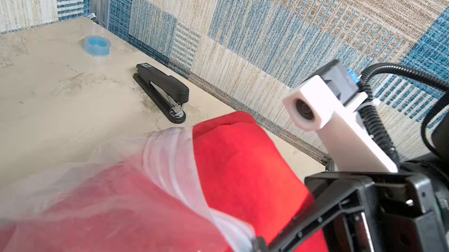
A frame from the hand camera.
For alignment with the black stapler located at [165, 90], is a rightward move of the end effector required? no
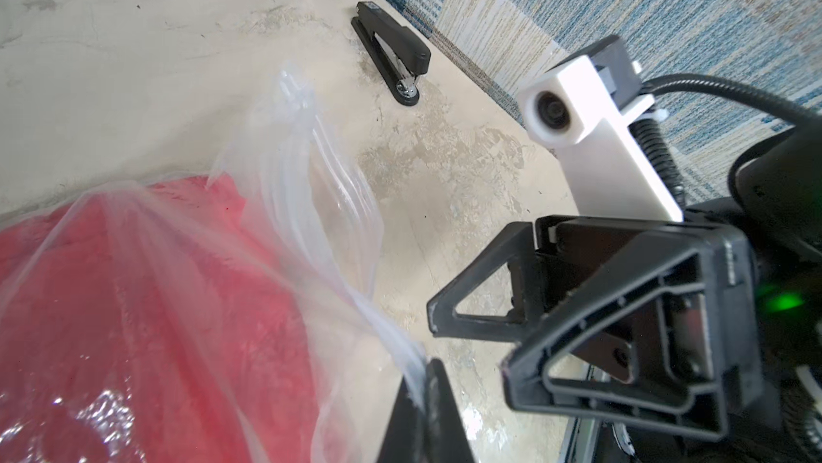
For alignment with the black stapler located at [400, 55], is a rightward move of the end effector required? no
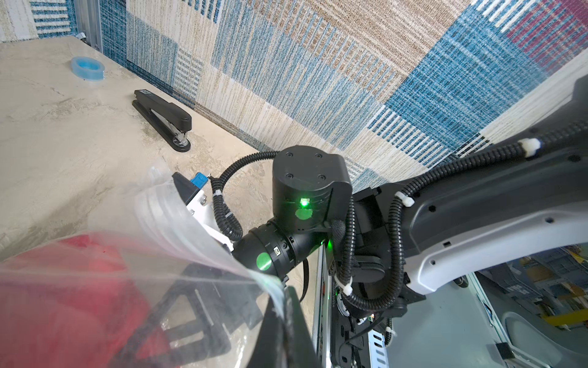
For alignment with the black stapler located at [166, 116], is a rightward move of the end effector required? no
